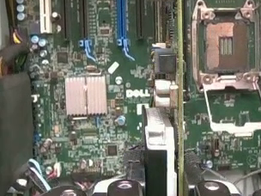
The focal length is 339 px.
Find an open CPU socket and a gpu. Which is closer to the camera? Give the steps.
Open CPU socket: at (226, 42), depth ≈ 37.9 cm
Gpu: at (161, 158), depth ≈ 12.6 cm
Comparison: 12.6 < 37.9
Answer: gpu
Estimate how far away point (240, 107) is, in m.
0.386
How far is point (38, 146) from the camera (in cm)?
38.0
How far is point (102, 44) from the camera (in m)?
0.376
